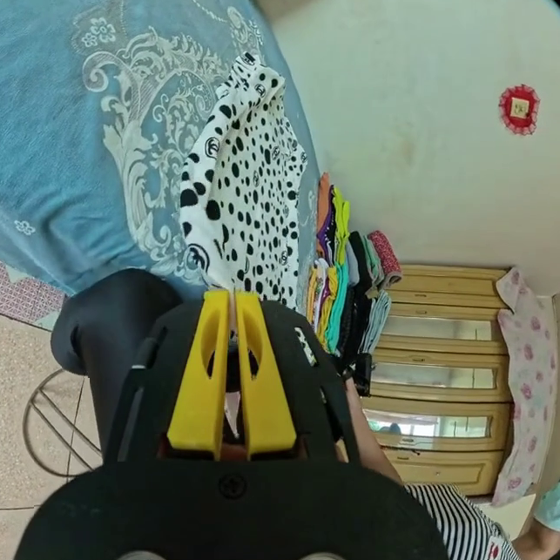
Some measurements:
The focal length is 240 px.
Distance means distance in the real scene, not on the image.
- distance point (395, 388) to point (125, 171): 215.6 centimetres
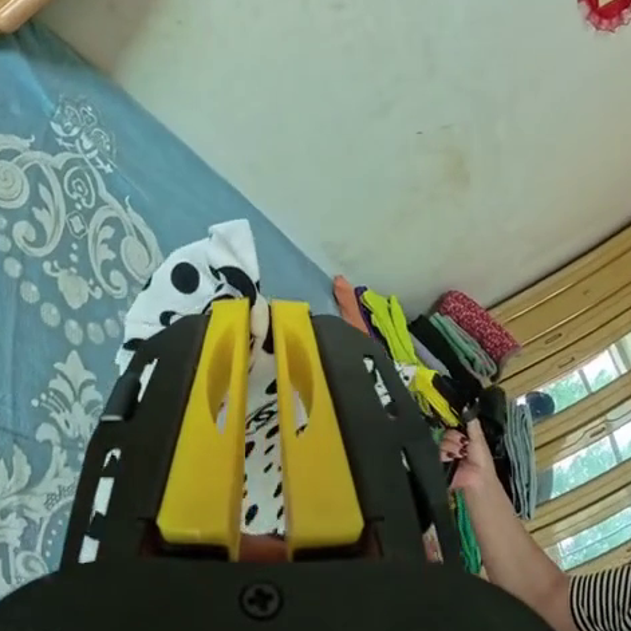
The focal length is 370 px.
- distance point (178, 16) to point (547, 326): 206.1 centimetres
